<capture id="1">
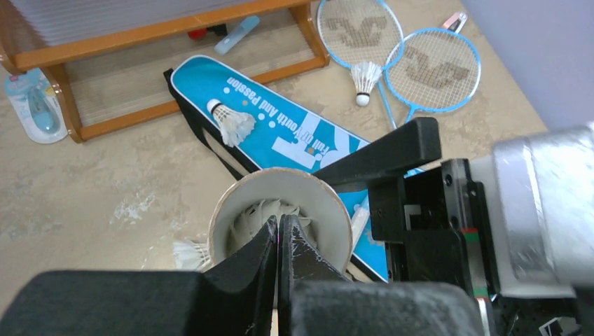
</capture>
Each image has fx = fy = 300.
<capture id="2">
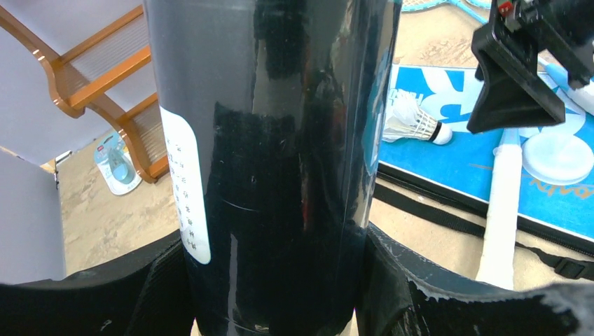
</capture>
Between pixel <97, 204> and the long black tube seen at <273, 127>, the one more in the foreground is the long black tube seen at <273, 127>.
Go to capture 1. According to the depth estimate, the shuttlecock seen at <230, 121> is 50 centimeters from the camera.
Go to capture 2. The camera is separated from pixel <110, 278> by 7 centimeters.
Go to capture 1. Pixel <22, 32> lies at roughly 44 centimeters from the camera.
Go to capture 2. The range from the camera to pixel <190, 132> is 7 centimeters.
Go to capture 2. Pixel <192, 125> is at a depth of 7 centimeters.
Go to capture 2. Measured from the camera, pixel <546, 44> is 21 centimeters away.
